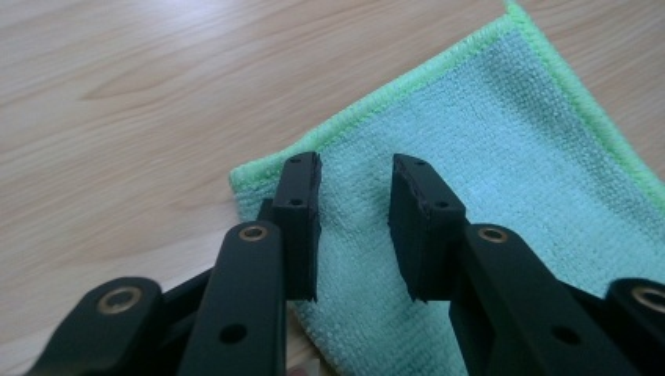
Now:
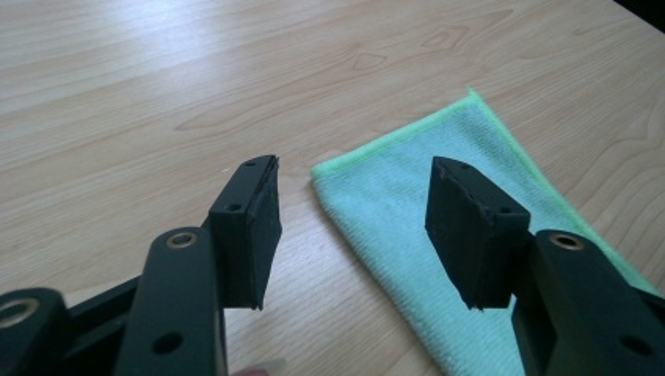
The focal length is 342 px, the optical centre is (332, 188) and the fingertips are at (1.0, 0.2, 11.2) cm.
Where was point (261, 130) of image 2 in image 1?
[216, 94]
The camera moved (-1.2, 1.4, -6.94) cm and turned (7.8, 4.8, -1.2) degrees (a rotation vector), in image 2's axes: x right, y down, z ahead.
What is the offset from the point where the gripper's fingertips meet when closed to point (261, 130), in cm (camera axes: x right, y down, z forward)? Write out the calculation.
In image 1: (216, 94)
Lens distortion: small
With the camera's turn undone = (216, 94) rotated by (-7.8, -4.8, 1.2) degrees = (188, 138)
Disparity in x = 188 - 261 = -73 px
Pixels from centre = 188 - 332 = -144 px
Depth = (focal length * move right - pixels from centre * move ahead) / disparity = (342 * (-1.2) - (-144) * (-6.94)) / (-73) = (-410.4 - 999.36) / (-73) = -1409.76 / (-73) = 19.3 cm
Right of the camera = (x - centre x) * depth / focal length = (261 - 332) * 19.3 / 342 = -4.0 cm
Down from the camera = (y - centre y) * depth / focal length = (130 - 188) * 19.3 / 342 = -3.3 cm
From the fingertips = (right, down, depth) - fingertips = (-4.0, -3.3, 19.3) - (1.0, 0.2, 11.2) = (-5.0, -3.5, 8.1) cm
Between the fingers? no
